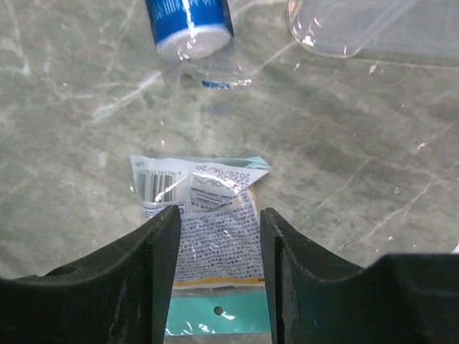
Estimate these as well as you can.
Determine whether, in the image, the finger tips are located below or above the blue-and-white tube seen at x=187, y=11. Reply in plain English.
The finger tips appear below the blue-and-white tube seen at x=187, y=11 in the image.

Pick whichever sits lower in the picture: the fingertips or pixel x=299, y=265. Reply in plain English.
Pixel x=299, y=265 is lower in the picture.

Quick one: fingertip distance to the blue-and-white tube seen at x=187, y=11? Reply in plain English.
About 89 mm.

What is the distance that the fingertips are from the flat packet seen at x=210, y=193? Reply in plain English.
roughly 22 mm

